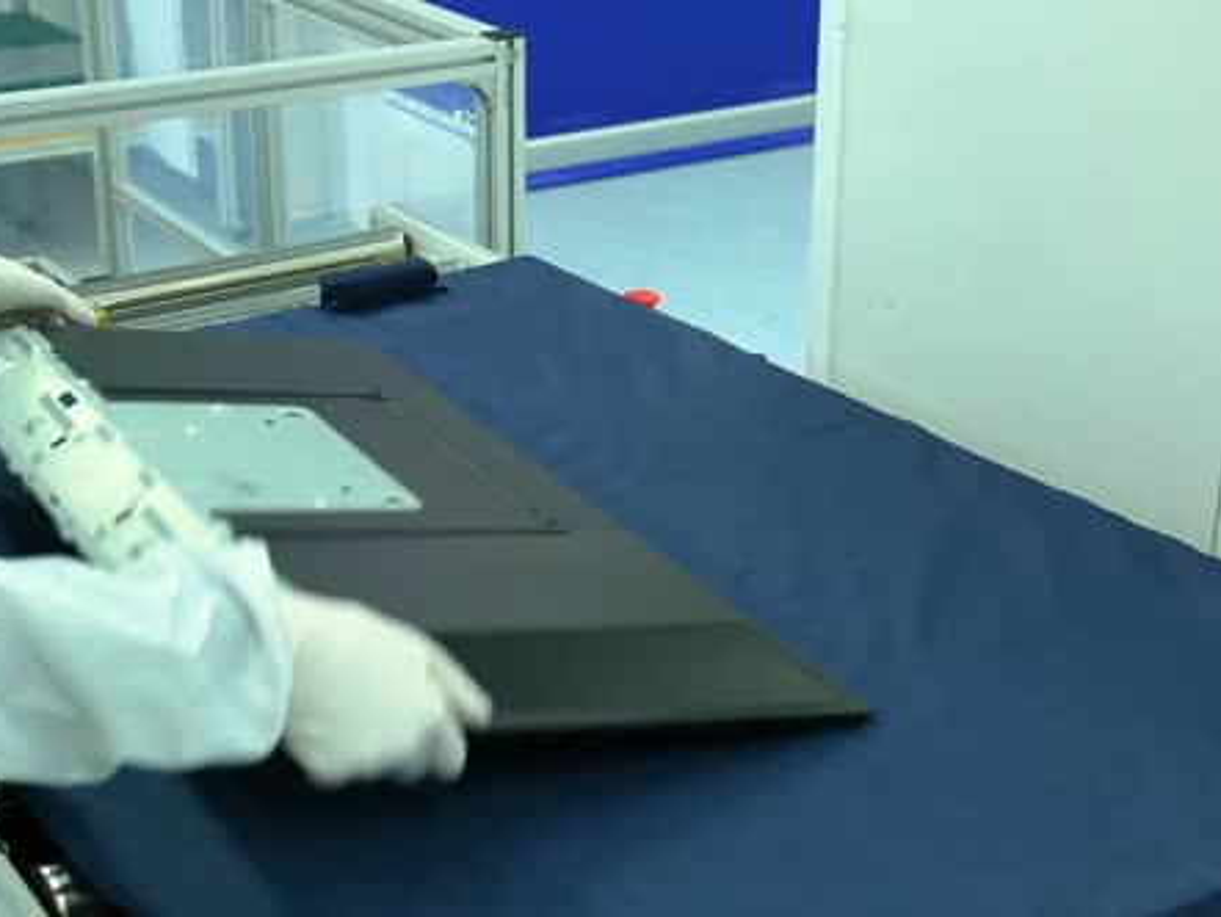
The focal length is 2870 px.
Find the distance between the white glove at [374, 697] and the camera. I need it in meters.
2.15
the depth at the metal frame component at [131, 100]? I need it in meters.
3.12
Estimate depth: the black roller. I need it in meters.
3.21
